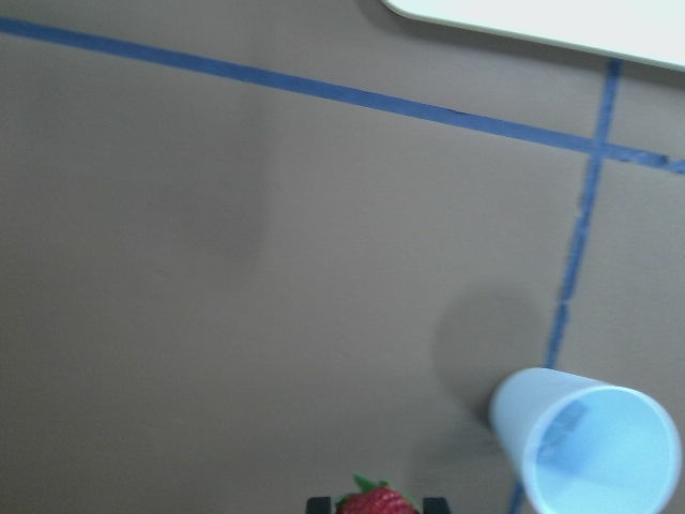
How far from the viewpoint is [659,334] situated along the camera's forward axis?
1.091 feet

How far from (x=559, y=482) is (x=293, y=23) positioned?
32.3cm

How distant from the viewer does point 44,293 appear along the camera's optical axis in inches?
12.16

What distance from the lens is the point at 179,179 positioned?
1.022 feet

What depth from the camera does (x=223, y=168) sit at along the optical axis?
0.313 m

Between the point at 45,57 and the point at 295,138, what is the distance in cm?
16.1

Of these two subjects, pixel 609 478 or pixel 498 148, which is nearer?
pixel 609 478

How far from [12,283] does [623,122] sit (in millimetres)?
404

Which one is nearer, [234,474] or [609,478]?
[609,478]

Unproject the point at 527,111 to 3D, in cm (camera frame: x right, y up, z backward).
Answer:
(12.0, 9.6, -32.4)

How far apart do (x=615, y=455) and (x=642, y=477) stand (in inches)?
0.80

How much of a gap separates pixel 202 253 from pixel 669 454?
283mm

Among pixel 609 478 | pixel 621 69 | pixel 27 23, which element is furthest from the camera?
pixel 621 69

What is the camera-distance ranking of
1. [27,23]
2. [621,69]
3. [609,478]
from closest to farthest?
1. [609,478]
2. [27,23]
3. [621,69]

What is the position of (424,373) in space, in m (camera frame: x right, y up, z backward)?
(0.053, -0.074, -0.324)

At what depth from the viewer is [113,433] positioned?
0.313m

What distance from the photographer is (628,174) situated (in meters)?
0.329

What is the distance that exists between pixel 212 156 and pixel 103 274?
0.329 ft

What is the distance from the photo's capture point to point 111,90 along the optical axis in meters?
0.308

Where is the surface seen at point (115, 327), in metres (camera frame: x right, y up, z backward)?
(-0.143, -0.042, -0.312)

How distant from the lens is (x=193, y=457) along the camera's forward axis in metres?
0.317

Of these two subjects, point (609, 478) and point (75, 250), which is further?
point (75, 250)

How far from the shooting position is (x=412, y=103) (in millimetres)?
319
